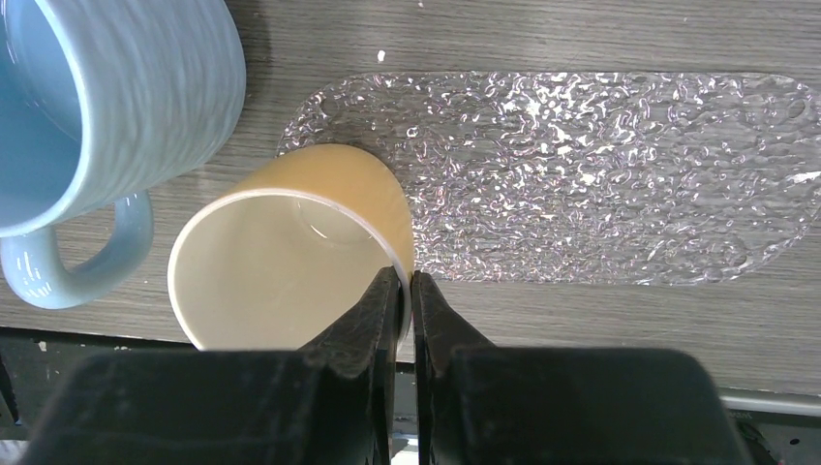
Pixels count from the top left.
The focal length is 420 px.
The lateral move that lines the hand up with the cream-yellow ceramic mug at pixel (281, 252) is 55 millimeters left.
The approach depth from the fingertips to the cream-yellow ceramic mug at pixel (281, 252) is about 29 millimeters.
